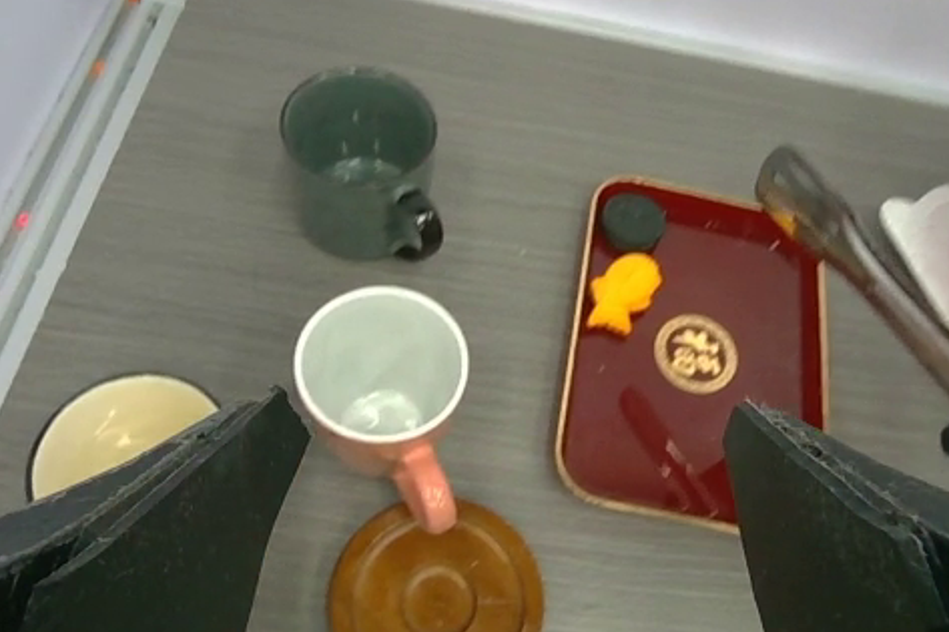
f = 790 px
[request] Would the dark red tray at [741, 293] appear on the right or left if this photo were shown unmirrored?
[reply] right
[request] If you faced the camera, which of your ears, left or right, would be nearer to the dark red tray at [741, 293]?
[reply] left
